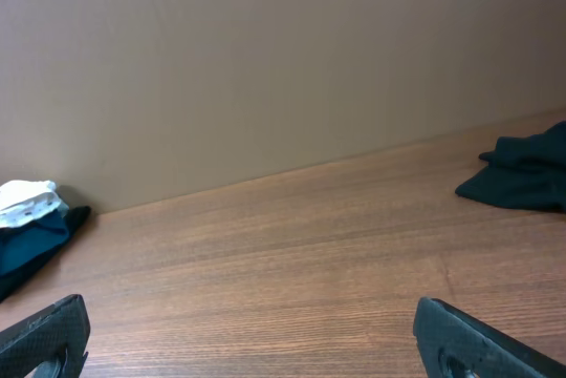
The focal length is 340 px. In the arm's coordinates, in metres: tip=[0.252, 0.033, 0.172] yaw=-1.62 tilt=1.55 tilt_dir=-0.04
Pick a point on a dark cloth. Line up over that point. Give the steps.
Dark cloth: pixel (538, 176)
Going straight down, the gripper lands: below the picture
Gap right in the picture ~ 0.277 m
Gap up in the picture ~ 0.285 m
Picture right, in the arm's axes = (cos(yaw), sin(yaw)) = (cos(-1.62), sin(-1.62)) = (-0.049, -0.999)
Picture up, in the arm's axes = (-sin(yaw), cos(yaw)) = (0.999, -0.049)
Move = gap right * picture right + gap up * picture up = 0.277 * (-0.049, -0.999) + 0.285 * (0.999, -0.049) = (0.271, -0.291) m
New position = tip + move = (0.252, 0.033) + (0.271, -0.291) = (0.523, -0.258) m
Length of the move = sqrt(0.271**2 + (-0.291)**2) = 0.398 m
Lined up before moving (within 0.02 m)? 0.398 >= 0.02, so no
